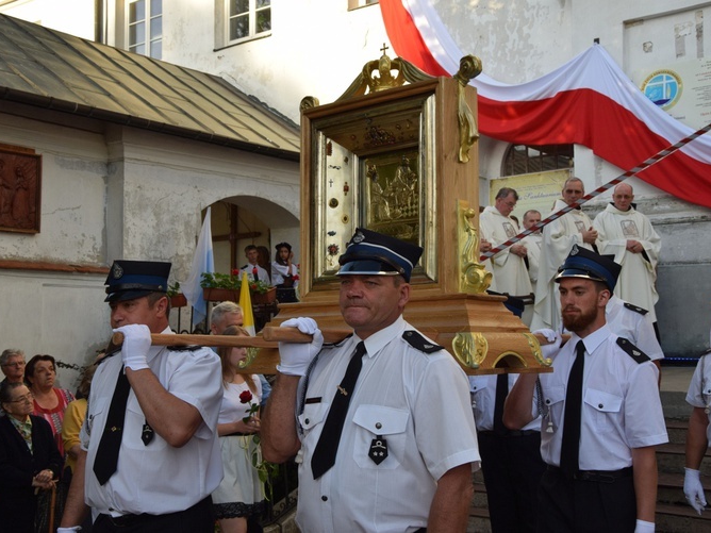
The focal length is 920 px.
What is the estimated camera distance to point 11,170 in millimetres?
11602

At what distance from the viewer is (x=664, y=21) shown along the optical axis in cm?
1234

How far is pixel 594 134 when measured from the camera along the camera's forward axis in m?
12.4

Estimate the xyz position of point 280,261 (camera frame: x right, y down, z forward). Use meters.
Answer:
(-1.21, -0.09, 14.88)

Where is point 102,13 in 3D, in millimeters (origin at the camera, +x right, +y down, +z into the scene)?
(-5359, -5370, 19560)

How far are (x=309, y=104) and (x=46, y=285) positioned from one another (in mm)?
8386

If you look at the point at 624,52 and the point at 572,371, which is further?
the point at 624,52

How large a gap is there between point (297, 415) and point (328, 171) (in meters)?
1.38

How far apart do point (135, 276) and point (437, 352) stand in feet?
4.67

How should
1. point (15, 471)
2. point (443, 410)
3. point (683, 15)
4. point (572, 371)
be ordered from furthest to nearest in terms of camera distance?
point (683, 15), point (15, 471), point (572, 371), point (443, 410)

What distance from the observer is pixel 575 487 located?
4242 millimetres

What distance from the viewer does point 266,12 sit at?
1742 centimetres

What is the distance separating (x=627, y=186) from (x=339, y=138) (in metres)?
7.33

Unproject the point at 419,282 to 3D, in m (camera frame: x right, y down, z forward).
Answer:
(0.27, 0.07, 3.90)

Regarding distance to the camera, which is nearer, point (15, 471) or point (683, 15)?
point (15, 471)

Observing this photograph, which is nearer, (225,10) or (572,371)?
(572,371)

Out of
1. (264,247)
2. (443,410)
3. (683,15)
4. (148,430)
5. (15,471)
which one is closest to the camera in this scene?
(443,410)

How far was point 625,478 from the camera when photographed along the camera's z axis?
4196 millimetres

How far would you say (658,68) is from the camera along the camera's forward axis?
1228cm

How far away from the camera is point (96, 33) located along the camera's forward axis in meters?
19.6

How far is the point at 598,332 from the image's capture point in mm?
4465

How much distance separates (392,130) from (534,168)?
1001 cm

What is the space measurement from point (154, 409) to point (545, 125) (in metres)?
10.3
